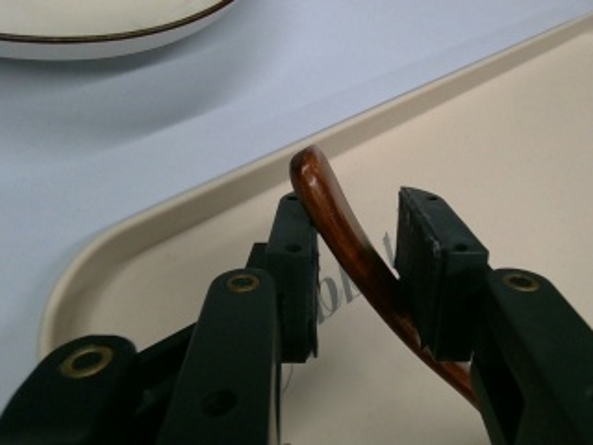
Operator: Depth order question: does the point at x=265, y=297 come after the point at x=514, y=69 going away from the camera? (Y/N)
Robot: N
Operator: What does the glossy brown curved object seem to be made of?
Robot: Polished or lacquered wood
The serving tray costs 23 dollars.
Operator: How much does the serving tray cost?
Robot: 23 dollars
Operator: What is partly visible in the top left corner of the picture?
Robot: A white dish with a brown rim
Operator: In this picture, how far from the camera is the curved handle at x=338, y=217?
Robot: 90 mm
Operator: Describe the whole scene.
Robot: A dark two-jawed gripper reaches over a cream tray, with a glossy brown curved object between its jaws. The tray has some grey lettering on it and rests on a pale surface. Part of a white dish with a dark rim shows in the upper left.
